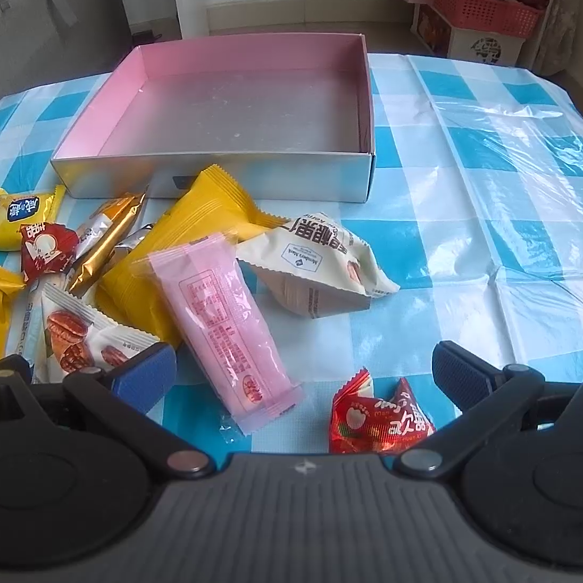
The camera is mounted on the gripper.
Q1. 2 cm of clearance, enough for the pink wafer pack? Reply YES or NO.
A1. NO.

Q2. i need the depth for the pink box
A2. Approximately 38.0 cm.

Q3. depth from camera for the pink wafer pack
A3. Approximately 17.9 cm.

